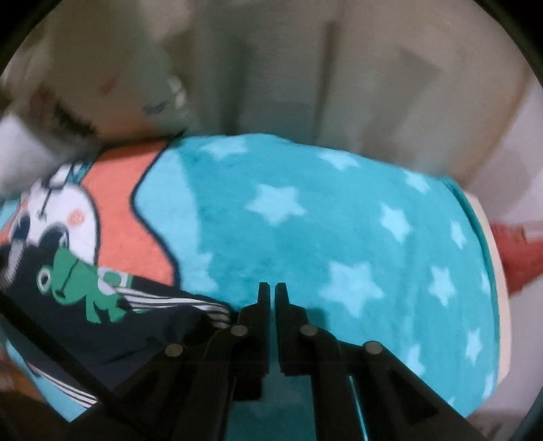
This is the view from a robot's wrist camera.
Prompt: Depth to the starred blanket located at x=338, y=238, please. In centimeters, please. Format: JSON
Response: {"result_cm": 19.8}

Prompt: What's the depth of the pants located at x=102, y=315 in this frame in centimeters? Format: JSON
Response: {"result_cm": 12.2}

Prompt: Tell me the distance between the pants located at x=102, y=315 and the point at x=406, y=123. In centimeters, please. Format: JSON
Response: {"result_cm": 42.5}

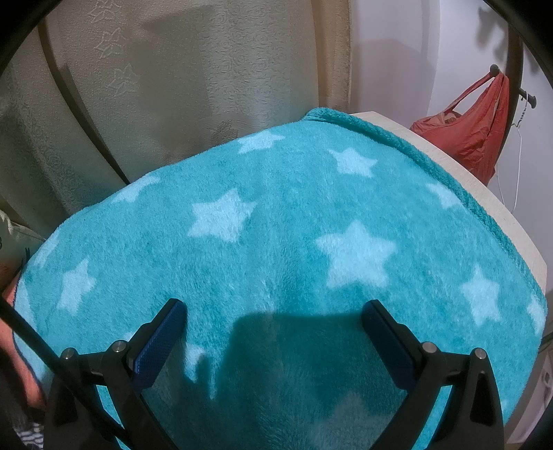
Prompt: Depth to the point at x=185, y=354, please. In centimeters, please. Format: JSON
Response: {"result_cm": 8.9}

Prompt: What's the depth of the point at x=311, y=312 in this frame in centimeters? Format: JSON
Response: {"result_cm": 10.4}

Prompt: Tell me the distance between the point at x=424, y=251 and the point at x=311, y=312. In centimeters, please. Format: JSON
Response: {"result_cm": 9.1}

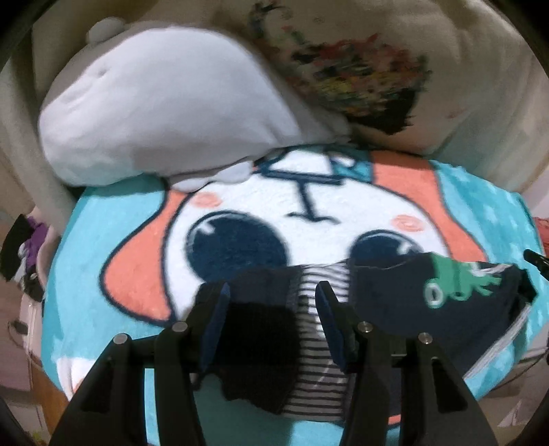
Prompt: Depth to the point at x=326, y=368, please. In centimeters, please. Format: JSON
Response: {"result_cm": 12.7}

Prompt: What's the depth of the white plush pillow located at x=164, y=113 in this frame in centimeters? Format: JSON
Response: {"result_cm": 15.9}

Prompt: Tell me the distance between the white plush pillow located at x=164, y=113 and the teal cartoon blanket located at x=103, y=308. In centimeters, please. Format: JSON
Response: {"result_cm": 21.6}

